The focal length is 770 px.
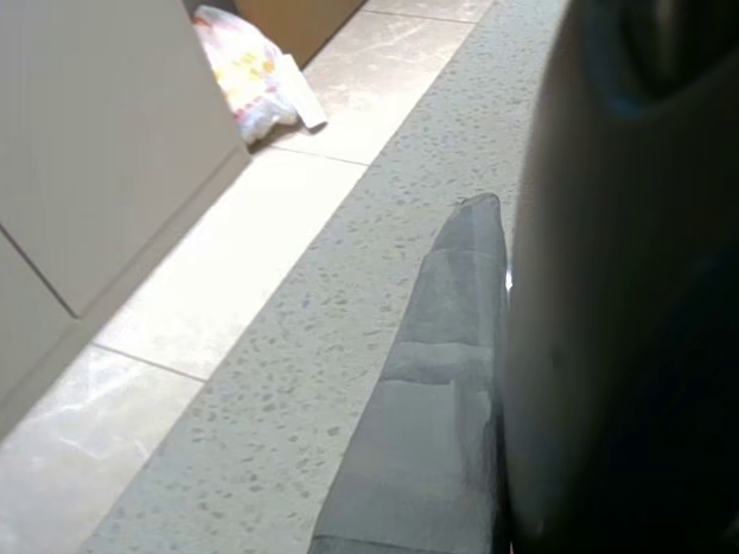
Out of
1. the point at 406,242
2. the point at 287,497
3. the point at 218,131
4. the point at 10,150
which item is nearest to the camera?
the point at 287,497

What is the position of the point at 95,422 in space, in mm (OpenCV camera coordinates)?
(-454, 248, 1404)

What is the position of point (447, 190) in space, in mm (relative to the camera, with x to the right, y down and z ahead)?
(35, -38, 338)

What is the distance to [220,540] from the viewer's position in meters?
0.260

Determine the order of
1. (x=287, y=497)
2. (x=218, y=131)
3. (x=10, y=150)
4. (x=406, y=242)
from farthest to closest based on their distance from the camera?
1. (x=218, y=131)
2. (x=10, y=150)
3. (x=406, y=242)
4. (x=287, y=497)

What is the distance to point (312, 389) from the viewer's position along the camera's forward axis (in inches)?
11.28

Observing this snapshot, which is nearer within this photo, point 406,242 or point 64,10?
point 406,242

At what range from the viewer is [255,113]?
1.770 metres

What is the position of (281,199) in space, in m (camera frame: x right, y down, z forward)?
(-0.179, -0.164, 1.703)

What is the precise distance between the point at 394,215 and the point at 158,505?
144 millimetres

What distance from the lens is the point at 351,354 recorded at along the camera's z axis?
0.959ft

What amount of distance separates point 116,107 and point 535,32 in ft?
3.878

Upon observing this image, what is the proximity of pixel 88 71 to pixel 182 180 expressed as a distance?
11.74 inches

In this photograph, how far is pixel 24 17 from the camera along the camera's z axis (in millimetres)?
1273

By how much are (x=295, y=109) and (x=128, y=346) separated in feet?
2.195

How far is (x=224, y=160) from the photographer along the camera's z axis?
1724 mm

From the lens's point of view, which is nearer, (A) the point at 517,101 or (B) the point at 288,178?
(A) the point at 517,101

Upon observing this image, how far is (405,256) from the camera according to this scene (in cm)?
31.7

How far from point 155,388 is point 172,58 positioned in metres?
0.620

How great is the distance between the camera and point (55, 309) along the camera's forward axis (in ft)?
4.702

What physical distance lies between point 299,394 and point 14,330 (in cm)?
121.9

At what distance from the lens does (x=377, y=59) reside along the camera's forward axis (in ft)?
6.457

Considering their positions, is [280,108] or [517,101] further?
[280,108]
